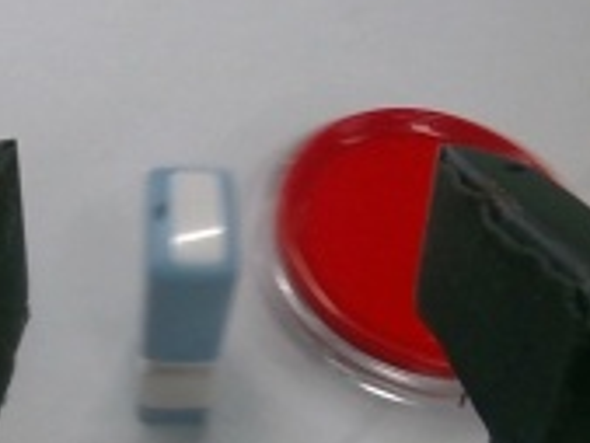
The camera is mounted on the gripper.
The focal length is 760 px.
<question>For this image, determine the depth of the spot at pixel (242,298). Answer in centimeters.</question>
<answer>It's roughly 17.9 centimeters from the lens.</answer>
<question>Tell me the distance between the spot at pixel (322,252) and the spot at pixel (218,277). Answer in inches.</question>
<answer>Just about 2.4 inches.</answer>
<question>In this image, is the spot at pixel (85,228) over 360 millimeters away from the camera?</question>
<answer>no</answer>
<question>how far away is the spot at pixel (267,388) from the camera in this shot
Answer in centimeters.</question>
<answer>It's roughly 16.6 centimeters from the lens.</answer>
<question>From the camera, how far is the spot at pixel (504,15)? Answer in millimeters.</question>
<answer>267 millimeters.</answer>
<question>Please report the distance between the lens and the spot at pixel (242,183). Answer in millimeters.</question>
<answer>Roughly 201 millimeters from the viewpoint.</answer>
